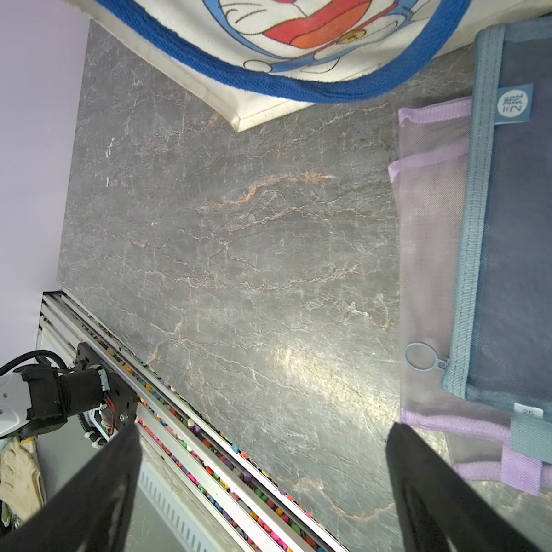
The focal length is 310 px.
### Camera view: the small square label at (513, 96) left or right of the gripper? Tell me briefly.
It's right for the small square label at (513, 96).

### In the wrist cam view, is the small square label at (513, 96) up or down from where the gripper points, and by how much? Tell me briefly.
3.6 in up relative to the gripper axis.

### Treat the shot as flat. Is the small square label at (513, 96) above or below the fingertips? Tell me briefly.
In the shot, the small square label at (513, 96) is above the fingertips.

